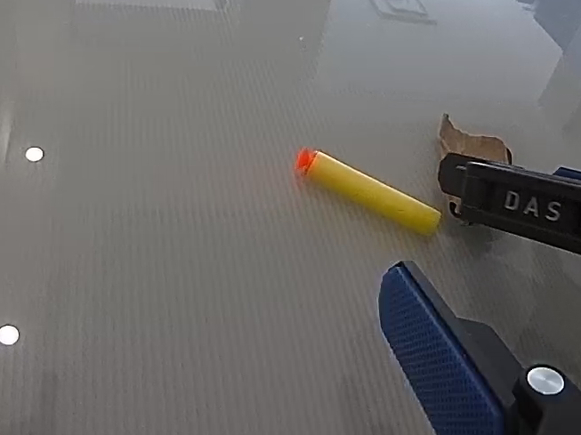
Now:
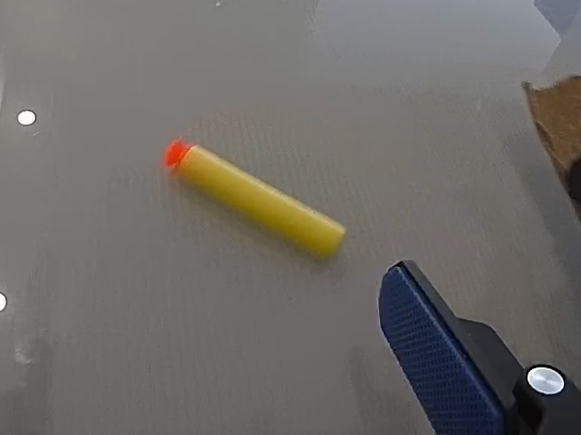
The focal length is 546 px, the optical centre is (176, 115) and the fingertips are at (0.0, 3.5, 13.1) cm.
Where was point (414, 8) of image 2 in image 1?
[409, 42]
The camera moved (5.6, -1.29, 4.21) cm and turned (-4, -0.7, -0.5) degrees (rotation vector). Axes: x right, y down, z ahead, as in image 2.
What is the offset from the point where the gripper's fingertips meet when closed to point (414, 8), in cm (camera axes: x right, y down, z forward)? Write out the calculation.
Match in image 1: (409, 42)
Lens distortion: too large to triangulate
Depth by eye ≈ 31.7 cm
Right of the camera ≈ 15.0 cm
Down from the camera ≈ -6.8 cm
Offset = (right, down, depth) − fingertips = (15.0, -6.8, 31.7) − (0.0, 3.5, 13.1) = (15.0, -10.3, 18.6) cm
Between the fingers? no
